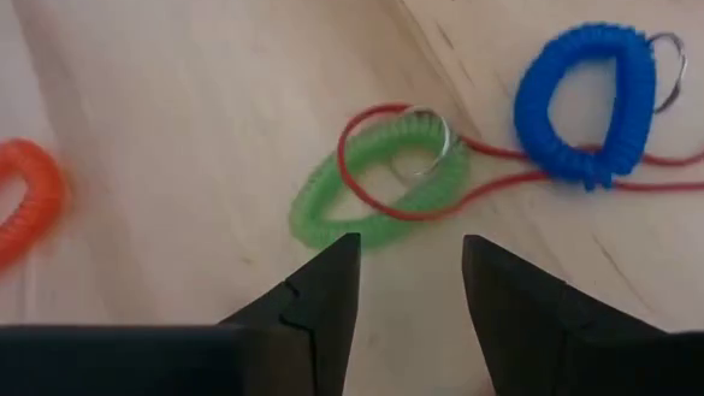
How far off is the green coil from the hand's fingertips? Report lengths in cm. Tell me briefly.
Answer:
Something like 4.3cm.
